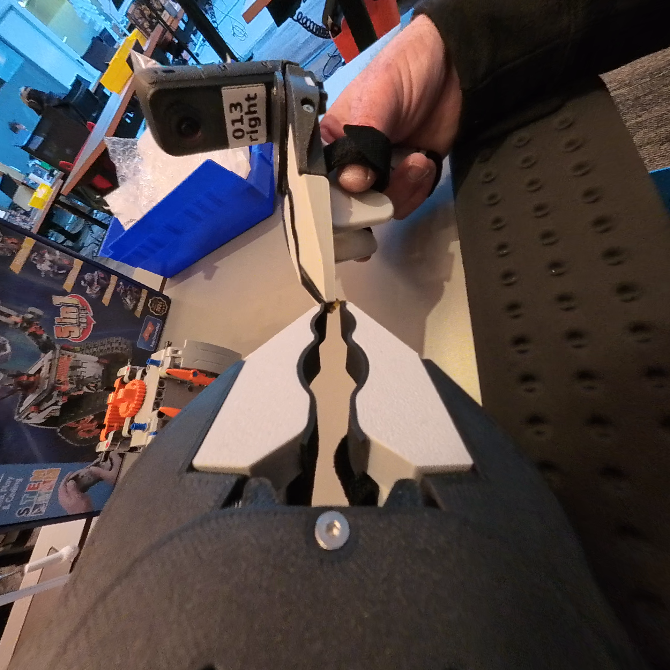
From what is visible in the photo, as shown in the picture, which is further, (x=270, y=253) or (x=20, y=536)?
(x=20, y=536)

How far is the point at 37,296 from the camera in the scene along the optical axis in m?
0.334

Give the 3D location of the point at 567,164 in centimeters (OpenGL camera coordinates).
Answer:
(14.7, 10.7, -17.7)

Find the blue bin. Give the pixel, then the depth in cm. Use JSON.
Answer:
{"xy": [203, 217], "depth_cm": 37.9}

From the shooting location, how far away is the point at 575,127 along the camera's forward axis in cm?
18.2

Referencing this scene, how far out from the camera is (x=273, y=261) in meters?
0.353

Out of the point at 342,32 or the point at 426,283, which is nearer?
the point at 426,283

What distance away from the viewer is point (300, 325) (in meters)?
0.113

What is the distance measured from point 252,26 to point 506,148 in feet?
15.830

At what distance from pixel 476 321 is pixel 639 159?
12.2 centimetres

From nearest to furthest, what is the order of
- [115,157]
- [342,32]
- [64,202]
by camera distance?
[115,157] → [342,32] → [64,202]

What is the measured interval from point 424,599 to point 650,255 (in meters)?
0.192

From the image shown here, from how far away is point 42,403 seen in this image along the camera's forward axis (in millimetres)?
327

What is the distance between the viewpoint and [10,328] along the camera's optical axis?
1.026 ft

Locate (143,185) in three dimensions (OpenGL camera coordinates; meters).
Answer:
(-0.275, 0.215, -0.404)

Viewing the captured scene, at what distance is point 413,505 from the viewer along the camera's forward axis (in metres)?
0.056

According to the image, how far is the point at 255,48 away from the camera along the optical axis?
309.1 centimetres

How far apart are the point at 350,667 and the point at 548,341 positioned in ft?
0.547
